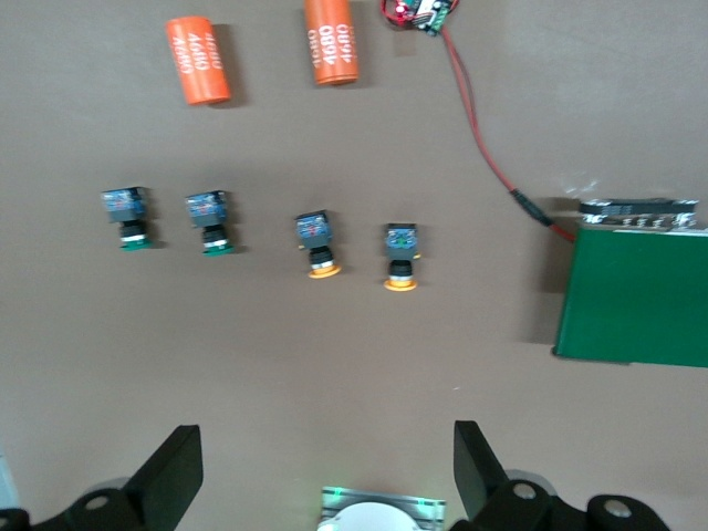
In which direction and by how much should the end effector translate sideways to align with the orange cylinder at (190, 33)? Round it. 6 in to the left
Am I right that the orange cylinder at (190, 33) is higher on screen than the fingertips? yes
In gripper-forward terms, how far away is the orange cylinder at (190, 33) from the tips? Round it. 12 in
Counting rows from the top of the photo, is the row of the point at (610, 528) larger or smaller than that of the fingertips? larger
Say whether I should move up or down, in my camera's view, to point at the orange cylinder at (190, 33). up
